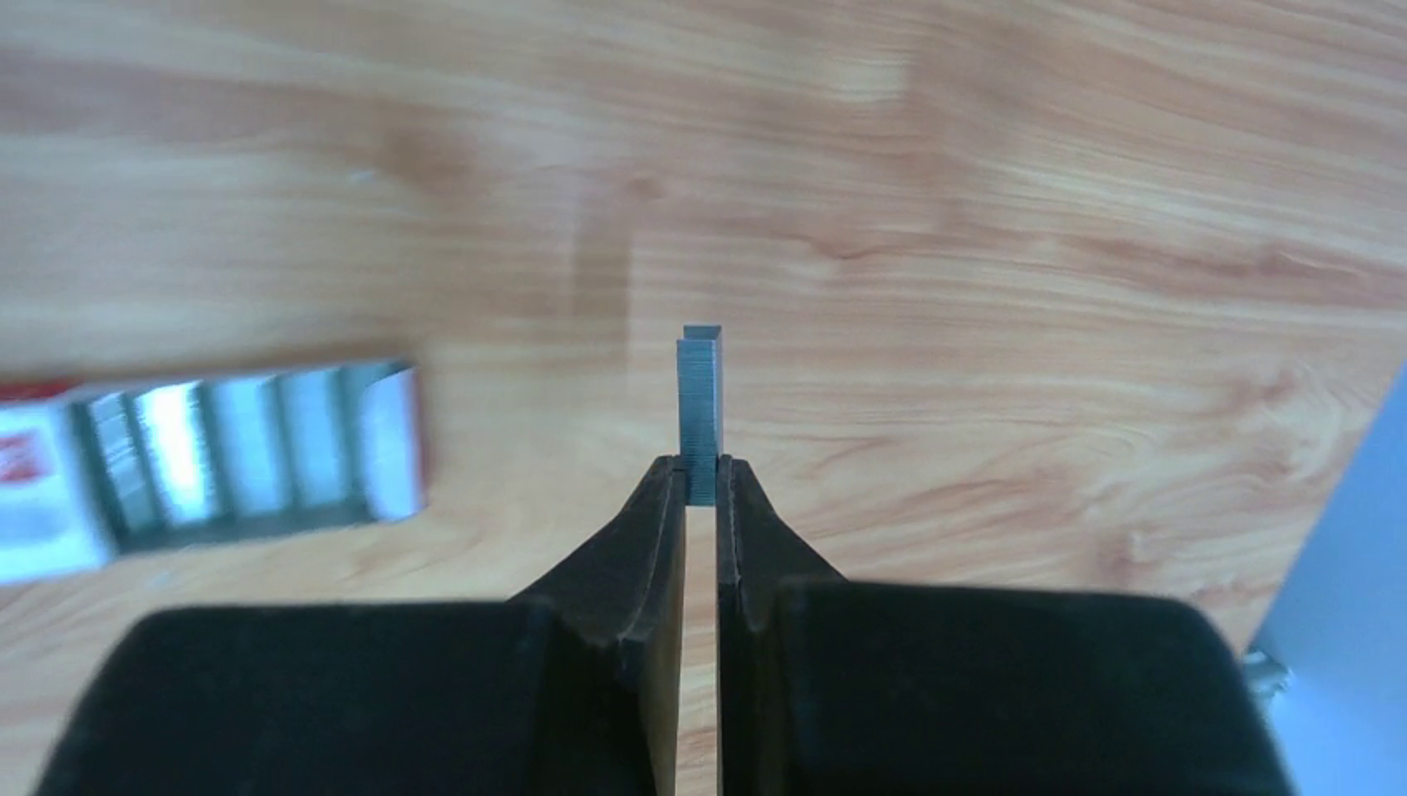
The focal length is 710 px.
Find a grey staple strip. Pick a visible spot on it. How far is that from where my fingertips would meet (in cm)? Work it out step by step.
Where the fingertips would meet: at (667, 480), depth: about 14.9 cm
Grey staple strip: at (701, 347), depth: about 14.4 cm
Ahead = object depth - fingertip depth = 14.4 - 14.9 = -0.5 cm
Right of the fingertips: about 0.7 cm
Down from the fingertips: about -2.7 cm
Distance = sqrt(ahead^2 + right^2 + down^2) = sqrt((-0.5)^2 + 0.7^2 + (-2.7)^2) = 2.8 cm
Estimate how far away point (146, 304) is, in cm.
14.3
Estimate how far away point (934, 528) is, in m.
0.266
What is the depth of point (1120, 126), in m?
0.223
